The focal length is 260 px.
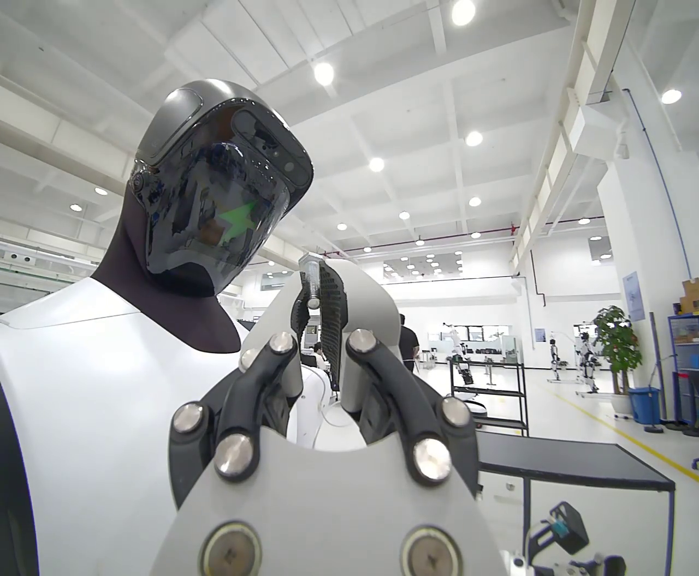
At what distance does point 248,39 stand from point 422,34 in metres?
1.873

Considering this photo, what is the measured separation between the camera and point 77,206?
14.659 feet

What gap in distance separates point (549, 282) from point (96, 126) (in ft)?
30.458

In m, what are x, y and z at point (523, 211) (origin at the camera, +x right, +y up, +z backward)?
(4.404, 1.584, -5.884)

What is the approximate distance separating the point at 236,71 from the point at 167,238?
12.235 ft

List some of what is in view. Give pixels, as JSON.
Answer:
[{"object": "bolt", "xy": [312, 277]}]

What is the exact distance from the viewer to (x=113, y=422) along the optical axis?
166mm

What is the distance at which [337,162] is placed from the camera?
4.504 meters

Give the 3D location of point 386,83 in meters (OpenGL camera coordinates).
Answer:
(0.641, 2.426, -3.153)

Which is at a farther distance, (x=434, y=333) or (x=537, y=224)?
(x=434, y=333)

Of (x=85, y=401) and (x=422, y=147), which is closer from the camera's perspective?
(x=85, y=401)

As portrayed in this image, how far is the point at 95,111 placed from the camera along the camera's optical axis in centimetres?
326.8

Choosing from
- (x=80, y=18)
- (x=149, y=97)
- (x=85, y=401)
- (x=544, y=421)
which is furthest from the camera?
(x=544, y=421)

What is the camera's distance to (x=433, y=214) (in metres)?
6.114

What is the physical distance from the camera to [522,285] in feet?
21.087

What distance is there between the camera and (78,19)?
227.3 centimetres

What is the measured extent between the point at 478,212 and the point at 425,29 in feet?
13.949

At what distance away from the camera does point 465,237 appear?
7.137 meters
